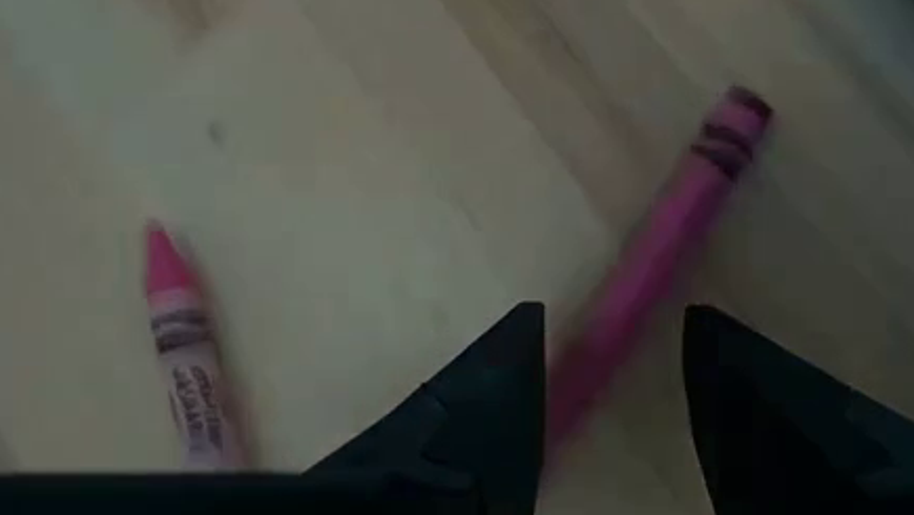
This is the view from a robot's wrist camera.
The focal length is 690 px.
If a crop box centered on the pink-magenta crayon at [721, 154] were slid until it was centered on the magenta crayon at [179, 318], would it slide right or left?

Left.

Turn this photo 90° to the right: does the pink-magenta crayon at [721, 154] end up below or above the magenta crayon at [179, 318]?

Below.

